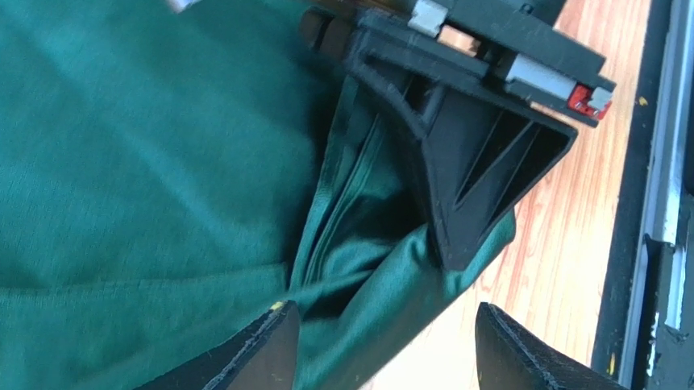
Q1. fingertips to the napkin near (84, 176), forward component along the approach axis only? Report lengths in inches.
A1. 2.8 inches

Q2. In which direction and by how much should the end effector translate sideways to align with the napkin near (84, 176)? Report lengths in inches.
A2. left 4.7 inches

